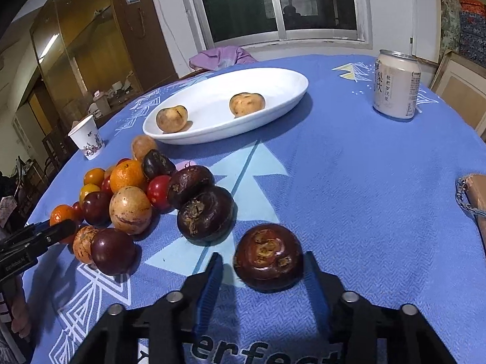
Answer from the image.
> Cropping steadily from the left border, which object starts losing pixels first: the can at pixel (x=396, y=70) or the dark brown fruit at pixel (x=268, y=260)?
the dark brown fruit
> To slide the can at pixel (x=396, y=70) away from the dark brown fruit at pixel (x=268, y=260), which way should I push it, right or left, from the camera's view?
right
